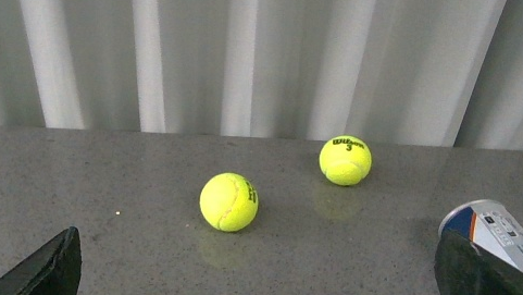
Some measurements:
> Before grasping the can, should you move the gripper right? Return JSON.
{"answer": true}
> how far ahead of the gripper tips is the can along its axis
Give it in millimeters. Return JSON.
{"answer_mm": 250}
